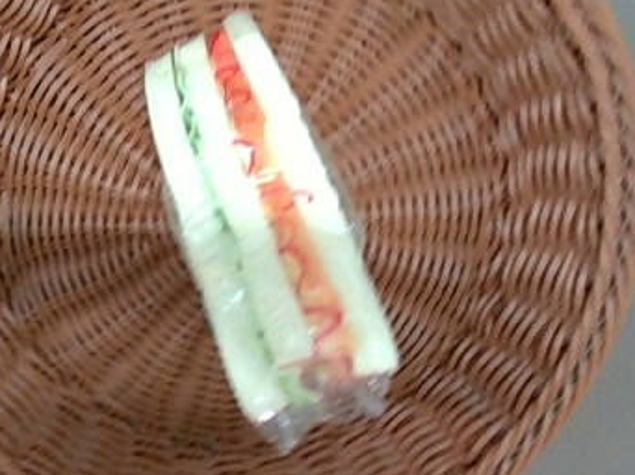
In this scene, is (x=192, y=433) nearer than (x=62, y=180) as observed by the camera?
No

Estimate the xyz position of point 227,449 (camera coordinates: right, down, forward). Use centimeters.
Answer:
(-4.2, 9.8, 32.4)

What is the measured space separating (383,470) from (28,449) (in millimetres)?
151

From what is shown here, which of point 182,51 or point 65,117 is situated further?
point 65,117

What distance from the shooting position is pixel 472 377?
0.311m

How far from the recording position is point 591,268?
283 mm

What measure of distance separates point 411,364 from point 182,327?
10.2 cm

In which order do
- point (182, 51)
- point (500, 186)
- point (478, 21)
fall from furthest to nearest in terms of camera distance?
point (500, 186), point (478, 21), point (182, 51)

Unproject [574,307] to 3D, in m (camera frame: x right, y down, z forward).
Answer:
(0.096, 0.027, 0.286)

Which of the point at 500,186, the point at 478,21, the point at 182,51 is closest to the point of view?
the point at 182,51

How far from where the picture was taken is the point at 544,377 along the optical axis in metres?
0.289

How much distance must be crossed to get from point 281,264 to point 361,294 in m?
0.025

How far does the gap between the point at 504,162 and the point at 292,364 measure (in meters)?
0.152

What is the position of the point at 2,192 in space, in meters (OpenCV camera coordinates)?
(-0.136, -0.020, 0.299)

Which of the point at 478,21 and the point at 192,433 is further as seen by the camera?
the point at 192,433

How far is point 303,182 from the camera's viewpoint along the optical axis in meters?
0.226

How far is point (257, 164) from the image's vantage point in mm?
231

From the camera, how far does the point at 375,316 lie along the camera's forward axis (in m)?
0.207

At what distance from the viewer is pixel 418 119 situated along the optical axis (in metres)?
0.301

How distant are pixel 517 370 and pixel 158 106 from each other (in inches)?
6.86

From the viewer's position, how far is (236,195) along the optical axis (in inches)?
8.99

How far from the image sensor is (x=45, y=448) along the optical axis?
28.9cm

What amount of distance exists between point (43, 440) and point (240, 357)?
13.6 cm
